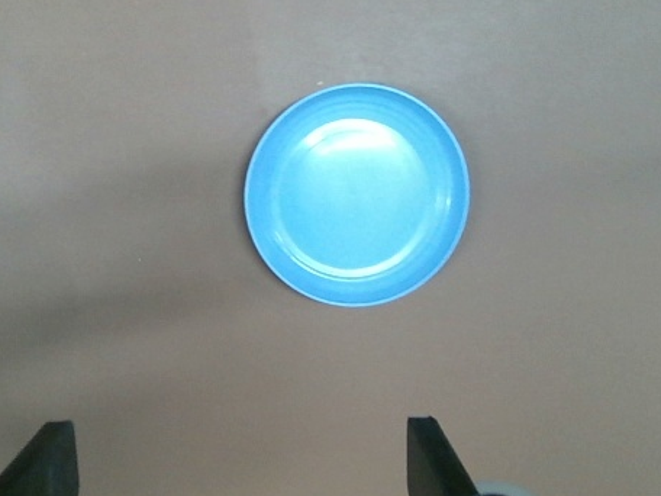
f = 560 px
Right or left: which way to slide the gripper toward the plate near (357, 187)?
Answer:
right
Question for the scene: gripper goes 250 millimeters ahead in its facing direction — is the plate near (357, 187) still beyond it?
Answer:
yes
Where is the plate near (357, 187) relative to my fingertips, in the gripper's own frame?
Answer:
85 millimeters right; 51 millimeters up; 351 millimeters forward
